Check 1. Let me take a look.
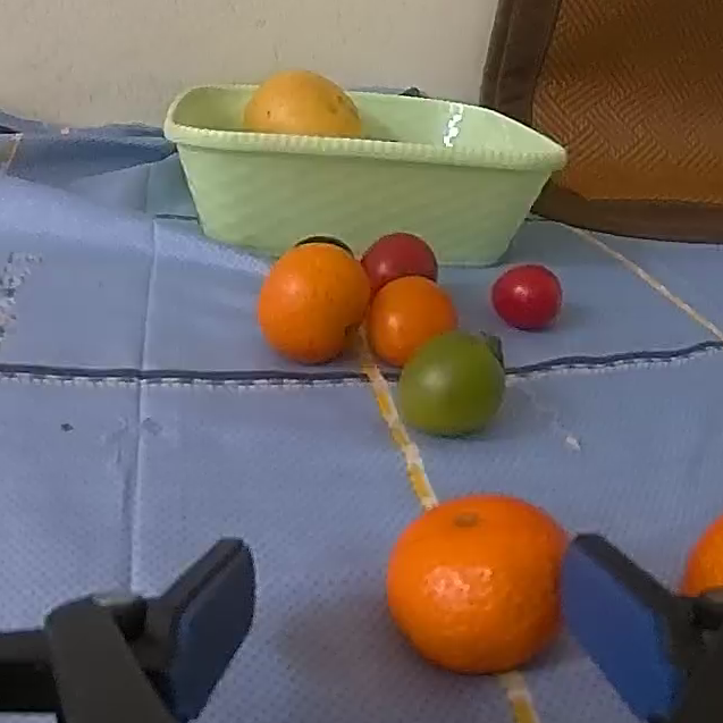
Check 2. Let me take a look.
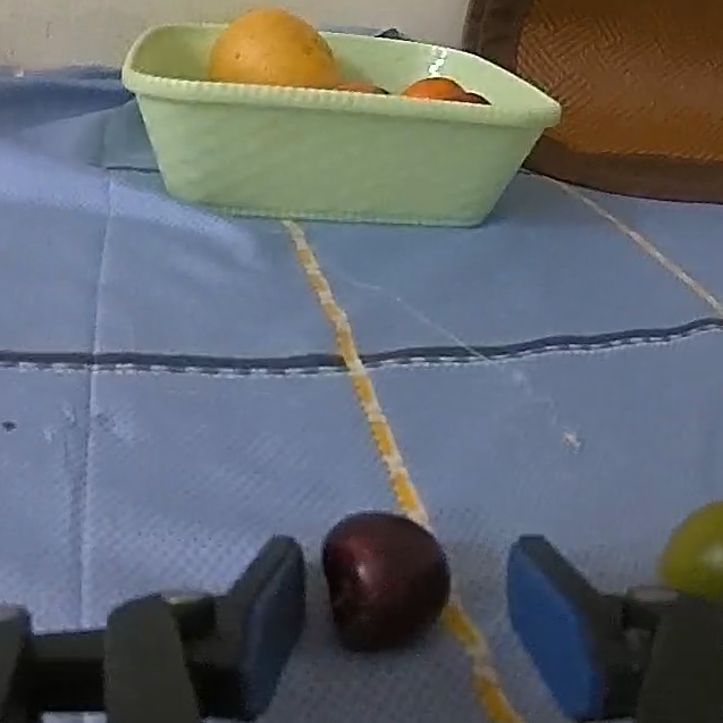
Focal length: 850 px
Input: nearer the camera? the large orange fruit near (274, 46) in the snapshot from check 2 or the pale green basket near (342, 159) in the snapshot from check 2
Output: the pale green basket
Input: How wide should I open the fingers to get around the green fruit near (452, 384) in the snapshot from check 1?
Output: 3.1 cm
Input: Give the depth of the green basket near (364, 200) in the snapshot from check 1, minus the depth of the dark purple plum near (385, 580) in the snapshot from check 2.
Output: 18.9 cm
